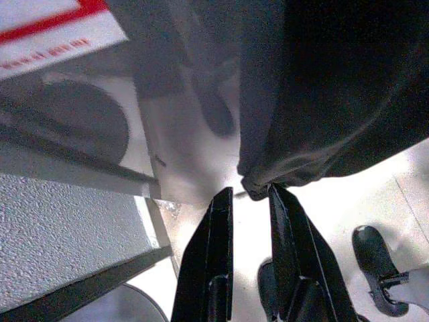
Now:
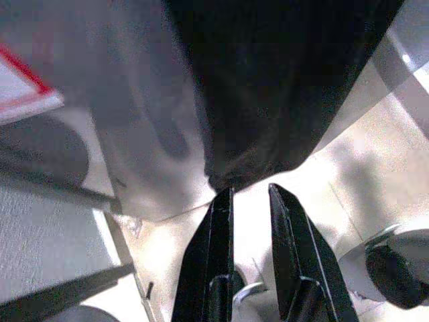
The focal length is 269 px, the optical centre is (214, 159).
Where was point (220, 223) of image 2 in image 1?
on the gripper
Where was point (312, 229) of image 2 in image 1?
on the gripper
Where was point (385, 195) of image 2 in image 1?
out of view
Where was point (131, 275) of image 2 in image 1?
[168, 258]
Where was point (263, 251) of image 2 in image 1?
hidden
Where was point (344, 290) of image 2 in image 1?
on the gripper
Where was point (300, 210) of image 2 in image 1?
on the gripper
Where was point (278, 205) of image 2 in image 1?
on the gripper
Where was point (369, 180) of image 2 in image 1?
out of view
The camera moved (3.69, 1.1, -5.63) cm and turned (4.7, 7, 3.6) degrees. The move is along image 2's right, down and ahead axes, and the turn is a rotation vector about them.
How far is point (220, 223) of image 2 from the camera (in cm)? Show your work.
Same point in image 1: it moves with the camera, so can't triangulate
Estimated depth ≈ 8.7 cm
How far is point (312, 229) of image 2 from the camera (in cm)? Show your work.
Same point in image 1: it moves with the camera, so can't triangulate
Estimated depth ≈ 8.2 cm
